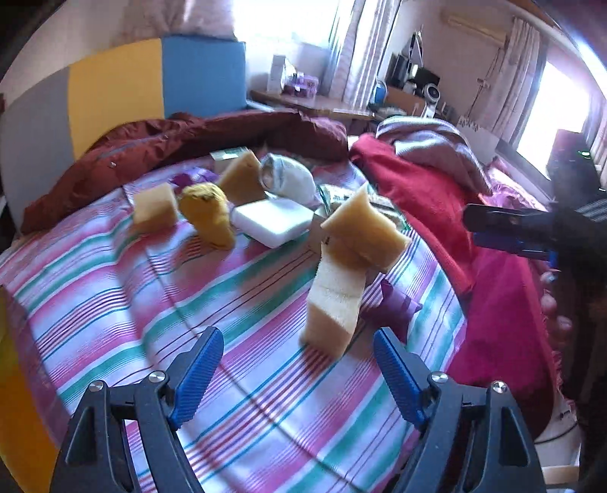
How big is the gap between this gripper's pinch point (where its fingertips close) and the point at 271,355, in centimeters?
7.3

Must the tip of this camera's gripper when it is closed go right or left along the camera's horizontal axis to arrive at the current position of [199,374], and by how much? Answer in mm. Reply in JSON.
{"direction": "left", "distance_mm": 42}

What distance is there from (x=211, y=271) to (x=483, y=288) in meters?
0.329

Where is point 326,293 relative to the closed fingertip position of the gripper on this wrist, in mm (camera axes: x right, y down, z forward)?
(22, -13, 45)

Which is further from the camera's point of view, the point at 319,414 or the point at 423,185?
the point at 423,185

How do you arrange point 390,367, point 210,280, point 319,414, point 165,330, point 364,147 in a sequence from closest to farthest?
point 390,367
point 319,414
point 165,330
point 210,280
point 364,147

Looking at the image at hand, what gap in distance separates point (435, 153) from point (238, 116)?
16.12 inches

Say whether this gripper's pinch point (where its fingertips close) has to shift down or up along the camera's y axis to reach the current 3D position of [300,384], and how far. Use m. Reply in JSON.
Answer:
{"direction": "down", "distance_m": 0.063}

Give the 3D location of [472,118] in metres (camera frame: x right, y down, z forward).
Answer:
(2.035, -1.712, 1.728)

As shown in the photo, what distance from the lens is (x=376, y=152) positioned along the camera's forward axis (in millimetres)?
427

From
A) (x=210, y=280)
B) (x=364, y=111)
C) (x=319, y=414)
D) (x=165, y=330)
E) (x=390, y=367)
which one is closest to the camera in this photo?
(x=390, y=367)

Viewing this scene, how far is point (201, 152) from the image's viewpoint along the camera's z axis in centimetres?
39.6

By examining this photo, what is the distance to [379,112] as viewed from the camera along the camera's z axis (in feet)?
4.569

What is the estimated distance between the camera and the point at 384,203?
0.265m

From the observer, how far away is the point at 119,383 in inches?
5.39

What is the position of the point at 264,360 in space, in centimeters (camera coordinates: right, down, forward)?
(-2.8, 7.9, 18.2)

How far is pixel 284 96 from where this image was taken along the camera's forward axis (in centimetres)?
98.3

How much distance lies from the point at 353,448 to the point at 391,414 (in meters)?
0.047

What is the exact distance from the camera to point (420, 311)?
0.246m

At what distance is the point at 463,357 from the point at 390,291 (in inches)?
4.23

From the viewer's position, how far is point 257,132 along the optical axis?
1.382 feet

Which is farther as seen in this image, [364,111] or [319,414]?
[364,111]

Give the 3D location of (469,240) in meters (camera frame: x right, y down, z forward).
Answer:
(0.296, -0.043, 0.322)

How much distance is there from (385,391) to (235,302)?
0.534 feet

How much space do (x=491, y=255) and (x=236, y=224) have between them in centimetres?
34.4

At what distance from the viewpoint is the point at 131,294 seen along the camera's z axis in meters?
0.198

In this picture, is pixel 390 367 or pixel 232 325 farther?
pixel 232 325
